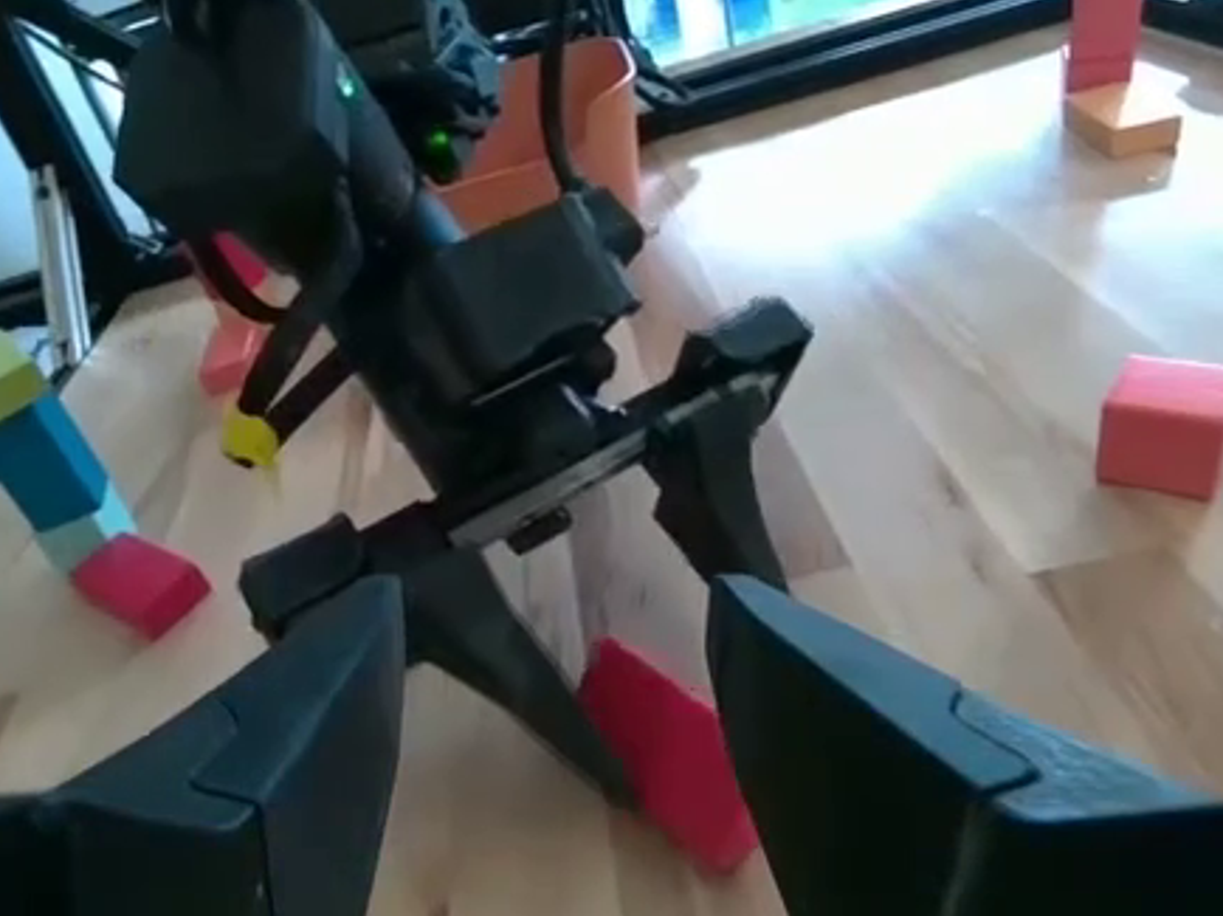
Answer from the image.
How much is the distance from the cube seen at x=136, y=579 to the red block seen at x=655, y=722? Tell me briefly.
Around 0.23 meters, point to point.
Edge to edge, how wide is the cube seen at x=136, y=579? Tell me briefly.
roughly 0.03 meters
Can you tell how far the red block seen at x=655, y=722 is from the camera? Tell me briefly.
I'd say 0.24 meters.
